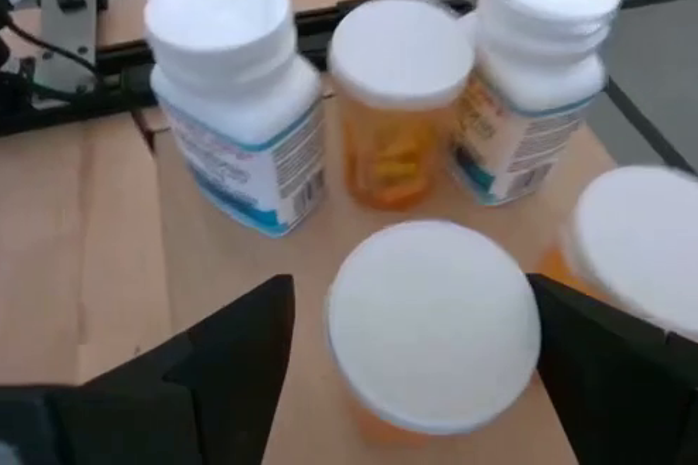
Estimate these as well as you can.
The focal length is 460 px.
If the white cap at pixel 434,317 tows the bottle at pixel 233,78 behind it, which way is the pair heading in the image, right or left? -> right
A curtain is raised over the photo from its bottom edge. Which of the white cap at pixel 434,317 or the bottle at pixel 233,78 gets covered first? -> the white cap
Suppose you tipped the photo onto its side so its top edge faced right. Which of the white cap at pixel 434,317 or the bottle at pixel 233,78 would sit nearer the right edge? -> the bottle
To swap the places of the white cap at pixel 434,317 and the bottle at pixel 233,78, which way in the image must the bottle at pixel 233,78 move, left or right? -> right
